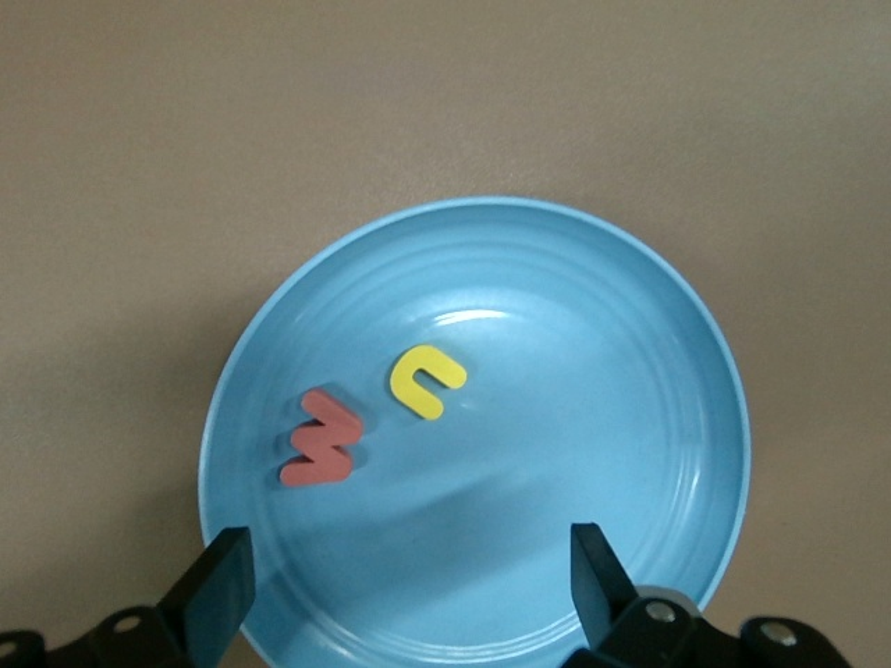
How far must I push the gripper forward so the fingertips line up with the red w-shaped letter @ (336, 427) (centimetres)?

3.2 cm

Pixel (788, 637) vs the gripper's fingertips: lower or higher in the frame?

Lower

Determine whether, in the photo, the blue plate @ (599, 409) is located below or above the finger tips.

Above

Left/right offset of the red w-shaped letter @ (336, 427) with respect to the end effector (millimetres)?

Left 29 mm

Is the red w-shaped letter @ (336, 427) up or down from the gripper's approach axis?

Up

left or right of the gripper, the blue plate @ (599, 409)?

Right

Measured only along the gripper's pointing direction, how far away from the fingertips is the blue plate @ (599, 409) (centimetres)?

5.1 cm

